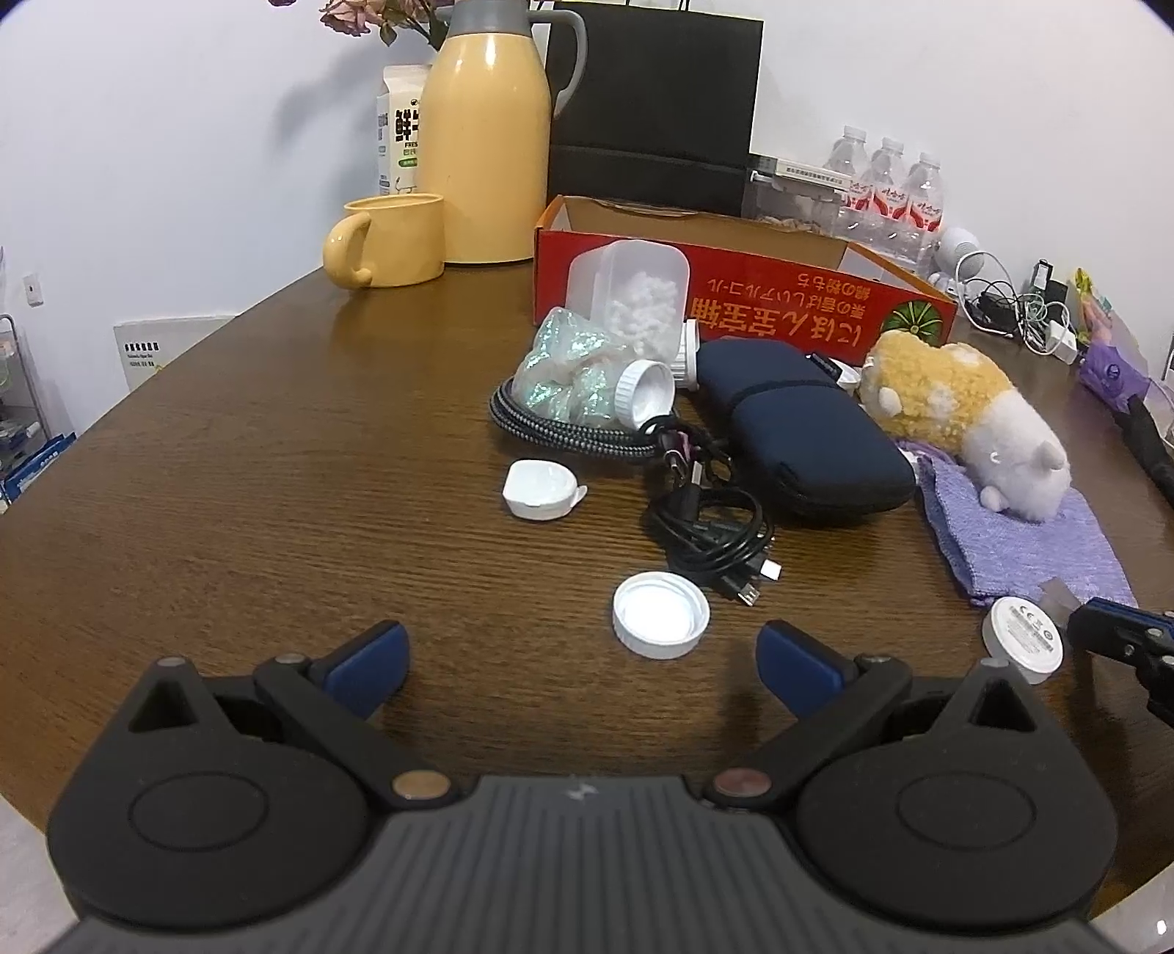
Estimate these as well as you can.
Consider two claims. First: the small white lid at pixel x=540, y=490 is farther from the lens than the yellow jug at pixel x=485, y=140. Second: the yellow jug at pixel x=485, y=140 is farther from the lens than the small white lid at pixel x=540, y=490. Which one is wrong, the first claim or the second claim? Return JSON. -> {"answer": "the first claim"}
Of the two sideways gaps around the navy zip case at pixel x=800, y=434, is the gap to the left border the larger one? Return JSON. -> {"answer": "yes"}
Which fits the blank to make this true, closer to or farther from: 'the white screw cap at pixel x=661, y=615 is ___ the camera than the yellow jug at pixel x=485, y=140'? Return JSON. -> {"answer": "closer to"}
